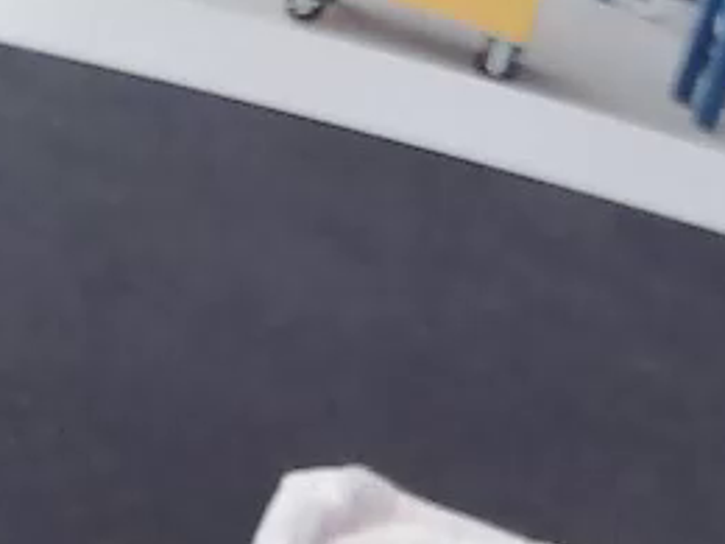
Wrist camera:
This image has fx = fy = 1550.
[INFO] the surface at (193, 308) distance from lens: 62.2 cm.
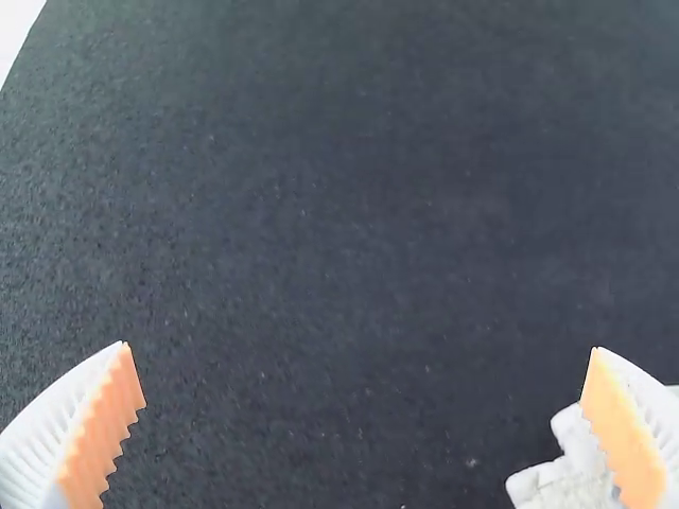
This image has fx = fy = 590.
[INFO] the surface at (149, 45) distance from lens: 36.7 cm.
